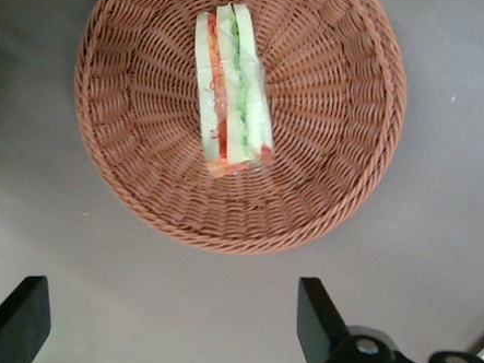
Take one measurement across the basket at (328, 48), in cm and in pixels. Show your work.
Real span ≈ 29.0 cm
Edge pixels: (75, 89), (404, 89)
Span in the image = 404 - 75 = 329 px
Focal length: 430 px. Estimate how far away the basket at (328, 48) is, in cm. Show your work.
Depth = focal length × real span / span in the image = 430 × 29.0 / 329 = 37.9 cm
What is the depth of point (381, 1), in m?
0.372
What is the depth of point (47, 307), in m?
0.150
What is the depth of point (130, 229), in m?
0.503
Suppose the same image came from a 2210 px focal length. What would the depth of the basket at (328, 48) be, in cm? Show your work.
Depth = focal length × real span / span in the image = 2210 × 29.0 / 329 = 194.8 cm
